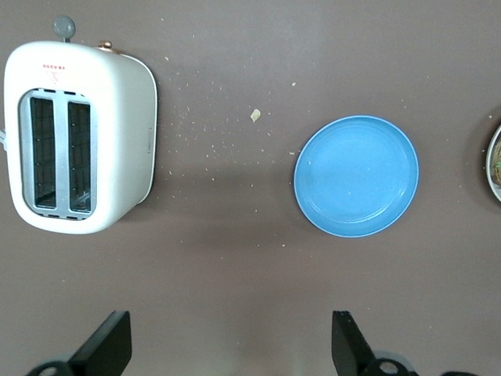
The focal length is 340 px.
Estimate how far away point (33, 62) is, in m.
0.361
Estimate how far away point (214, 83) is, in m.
0.523
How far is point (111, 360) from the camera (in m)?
0.130
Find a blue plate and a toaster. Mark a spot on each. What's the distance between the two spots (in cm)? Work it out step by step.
Blue plate: at (355, 172), depth ~ 55.5 cm
Toaster: at (78, 136), depth ~ 40.1 cm
Offset across the image ~ 37.5 cm
Depth offset = 55.5 - 40.1 = 15.4 cm
Total distance = sqrt(offset across the image**2 + depth offset**2) = sqrt(37.5**2 + 15.4**2) = 40.5 cm
